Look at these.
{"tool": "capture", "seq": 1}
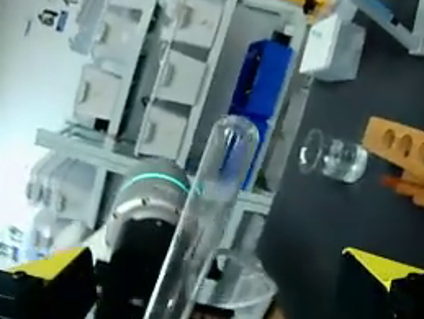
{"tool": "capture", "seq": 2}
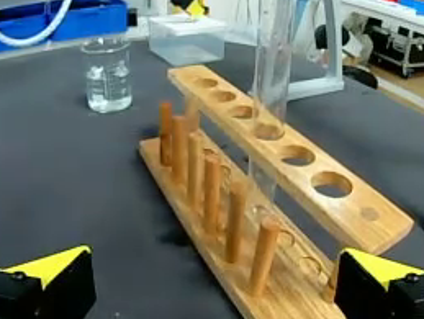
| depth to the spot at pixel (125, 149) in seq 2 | 1 foot |
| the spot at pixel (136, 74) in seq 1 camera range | 7 feet |
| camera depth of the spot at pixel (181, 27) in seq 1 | 6 feet |
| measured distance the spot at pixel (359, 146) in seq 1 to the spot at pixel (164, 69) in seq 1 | 5 feet |
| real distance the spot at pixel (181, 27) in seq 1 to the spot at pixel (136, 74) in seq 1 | 2 feet |
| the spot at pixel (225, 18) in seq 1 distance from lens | 6 feet |
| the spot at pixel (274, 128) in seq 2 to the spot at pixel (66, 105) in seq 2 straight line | 1 foot |
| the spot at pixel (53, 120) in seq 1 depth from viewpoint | 8 feet |
